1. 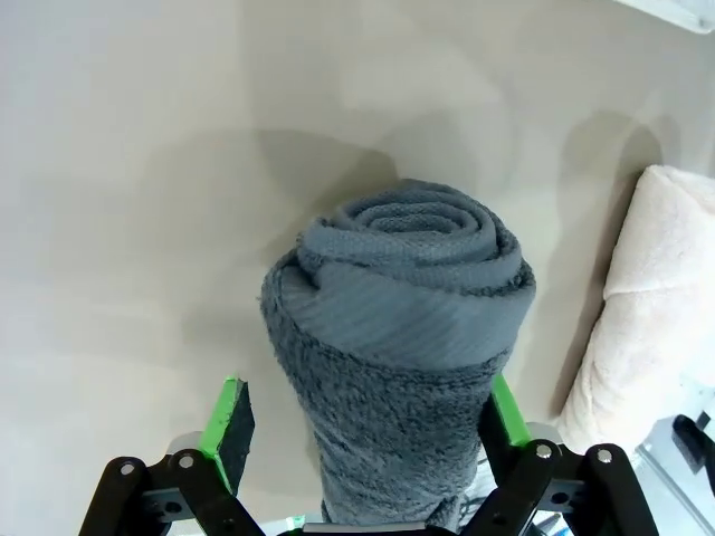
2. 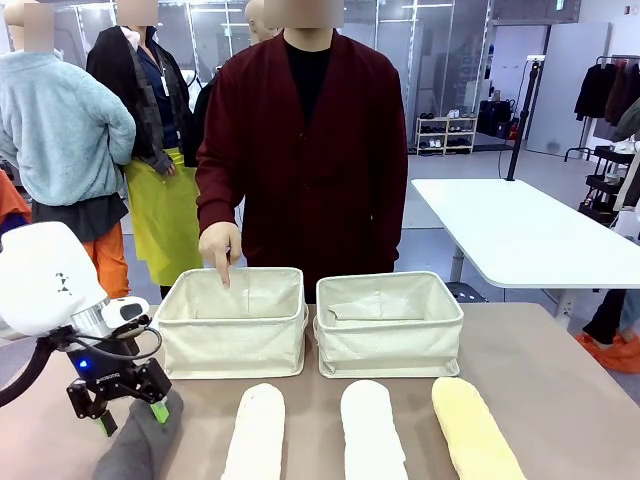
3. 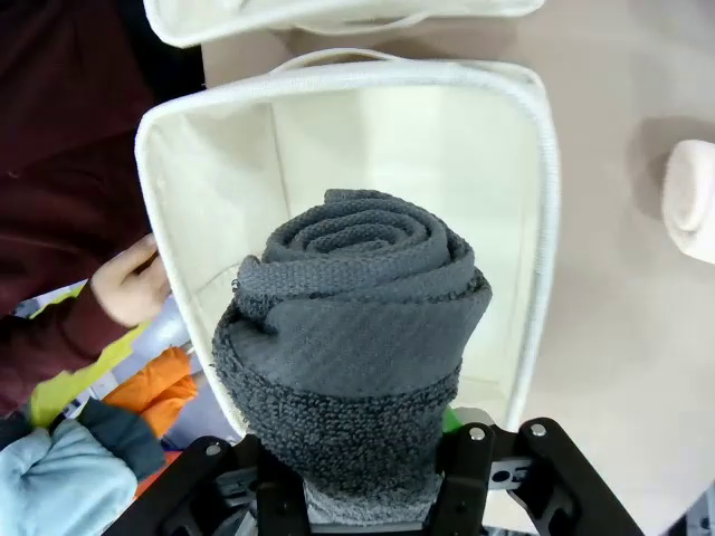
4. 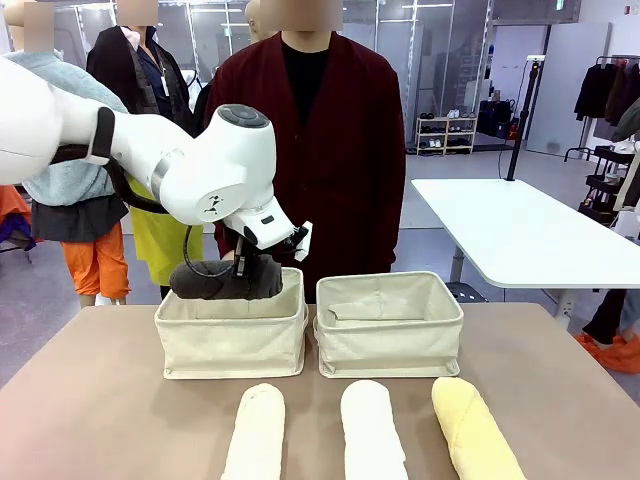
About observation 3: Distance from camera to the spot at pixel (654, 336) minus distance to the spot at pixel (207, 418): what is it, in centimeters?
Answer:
Around -190.0 centimetres
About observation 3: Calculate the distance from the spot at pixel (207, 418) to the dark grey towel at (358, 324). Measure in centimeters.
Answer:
Around 241.8 centimetres
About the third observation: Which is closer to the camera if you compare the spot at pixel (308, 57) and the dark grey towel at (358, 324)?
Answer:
The dark grey towel at (358, 324)
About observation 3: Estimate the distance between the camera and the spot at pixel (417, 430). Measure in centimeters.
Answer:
Around 9.6 centimetres
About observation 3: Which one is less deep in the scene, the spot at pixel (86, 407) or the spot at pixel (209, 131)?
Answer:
The spot at pixel (209, 131)
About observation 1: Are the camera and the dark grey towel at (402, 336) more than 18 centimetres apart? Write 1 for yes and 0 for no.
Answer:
0
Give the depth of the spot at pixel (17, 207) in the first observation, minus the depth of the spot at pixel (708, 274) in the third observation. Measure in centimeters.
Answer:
-12.4 centimetres
